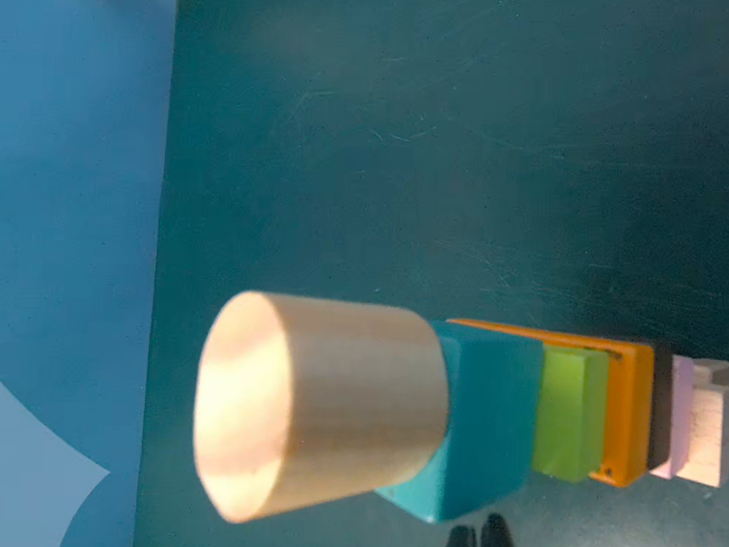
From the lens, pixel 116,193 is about 24.0 inches away.
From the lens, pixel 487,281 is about 9.3 inches away.
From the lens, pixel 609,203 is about 7.4 inches away.
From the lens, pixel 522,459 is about 3.8 inches away.
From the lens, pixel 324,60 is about 14.4 inches away.
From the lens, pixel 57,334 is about 23.5 inches away.
